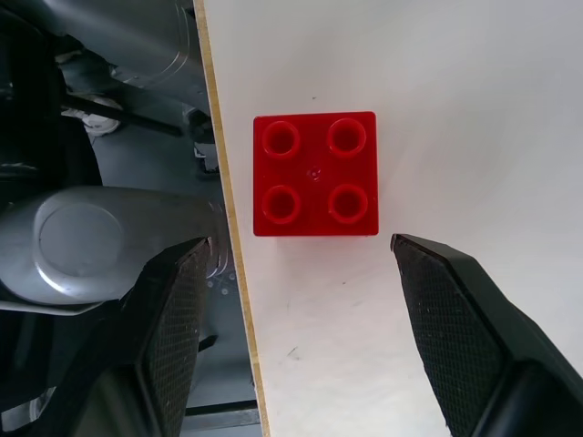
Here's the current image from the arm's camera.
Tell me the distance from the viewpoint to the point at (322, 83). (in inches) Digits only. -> 5.4
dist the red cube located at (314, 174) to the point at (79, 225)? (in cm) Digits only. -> 20.6
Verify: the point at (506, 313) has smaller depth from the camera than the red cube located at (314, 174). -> Yes.
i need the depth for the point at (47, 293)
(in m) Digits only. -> 0.240
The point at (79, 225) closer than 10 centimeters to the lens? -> No.
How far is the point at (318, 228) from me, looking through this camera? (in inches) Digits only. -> 3.8
